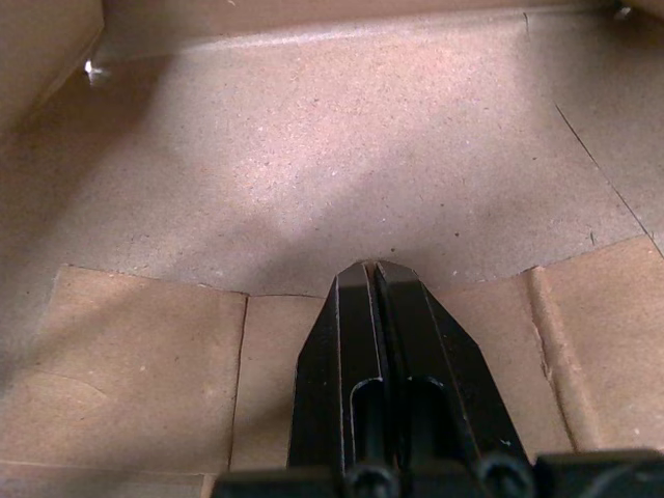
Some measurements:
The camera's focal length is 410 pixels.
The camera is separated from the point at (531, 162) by 11.5 centimetres.
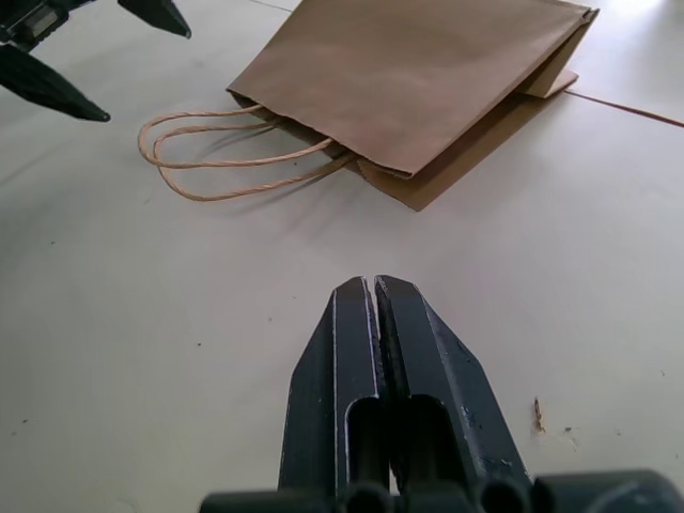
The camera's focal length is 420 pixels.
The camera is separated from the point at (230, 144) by 29.4 centimetres.
